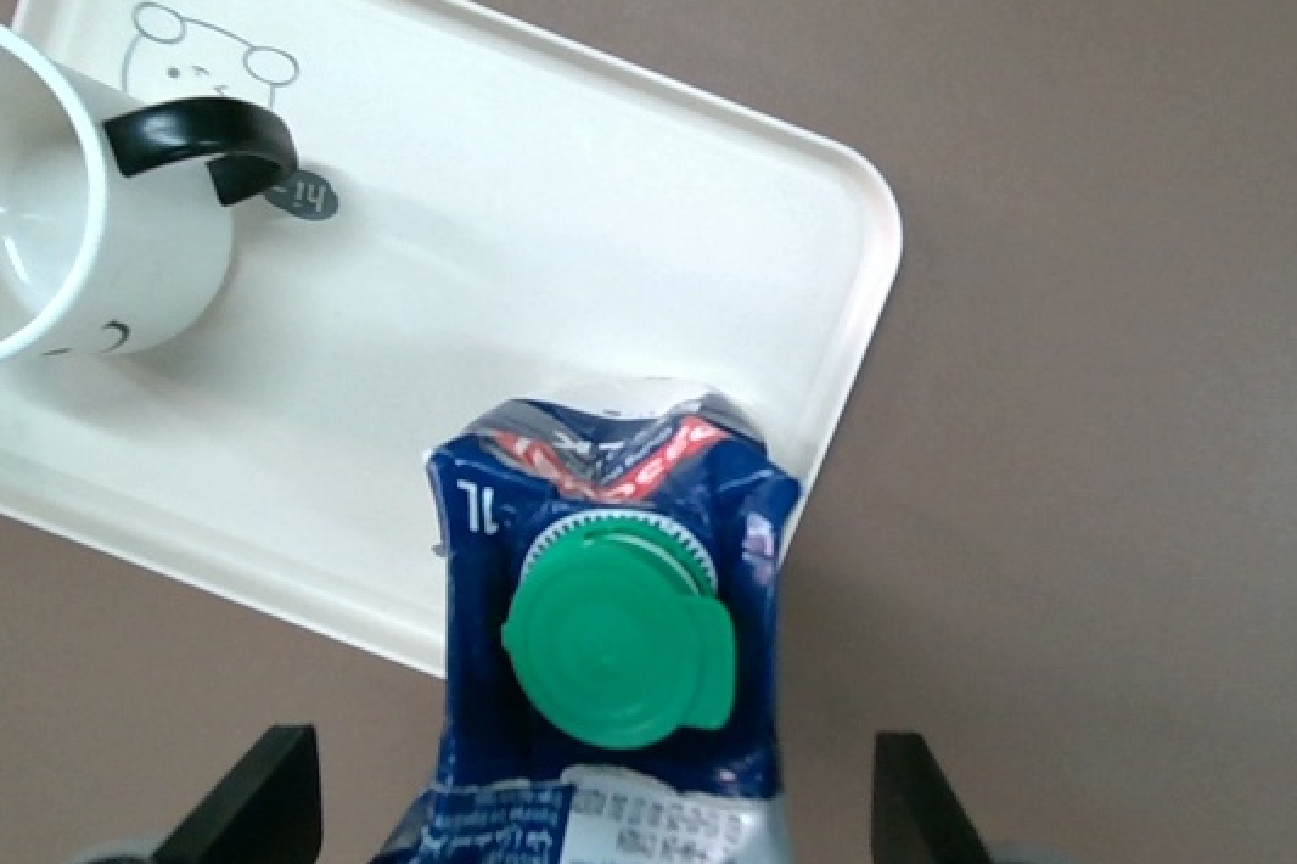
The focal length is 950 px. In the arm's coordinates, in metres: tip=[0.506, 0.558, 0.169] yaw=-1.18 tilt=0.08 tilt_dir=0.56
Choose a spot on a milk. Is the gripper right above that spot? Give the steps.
Milk: pixel (614, 641)
Where the gripper would land: (606, 755)
Gap right in the image ≈ 0.003 m
Gap up in the image ≈ 0.029 m
Image right, in the arm's axes = (cos(yaw), sin(yaw)) = (cos(-1.18), sin(-1.18)) = (0.381, -0.925)
Image up, in the arm's axes = (-sin(yaw), cos(yaw)) = (0.925, 0.381)
Move = gap right · image right + gap up · image up = 0.003 · (0.381, -0.925) + 0.029 · (0.925, 0.381) = (0.028, 0.008) m
Target = tip + move = (0.506, 0.558) + (0.028, 0.008) = (0.534, 0.566) m
Length of the move = √(0.028² + 0.008²) = 0.029 m
Lined up (within 0.02 m)? 0.029 ≥ 0.02, so no
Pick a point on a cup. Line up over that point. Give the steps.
Cup: pixel (6, 191)
Where the gripper would land: (606, 755)
Gap right in the image ≈ -0.218 m
Gap up in the image ≈ 0.134 m
Image right, in the arm's axes = (cos(yaw), sin(yaw)) = (cos(-1.18), sin(-1.18)) = (0.381, -0.925)
Image up, in the arm's axes = (-sin(yaw), cos(yaw)) = (0.925, 0.381)
Move = gap right · image right + gap up · image up = -0.218 · (0.381, -0.925) + 0.134 · (0.925, 0.381) = (0.041, 0.253) m
Target = tip + move = (0.506, 0.558) + (0.041, 0.253) = (0.547, 0.811) m
Length of the move = √(0.041² + 0.253²) = 0.256 m
Lined up before moving (within 0.02 m)? 0.256 ≥ 0.02, so no
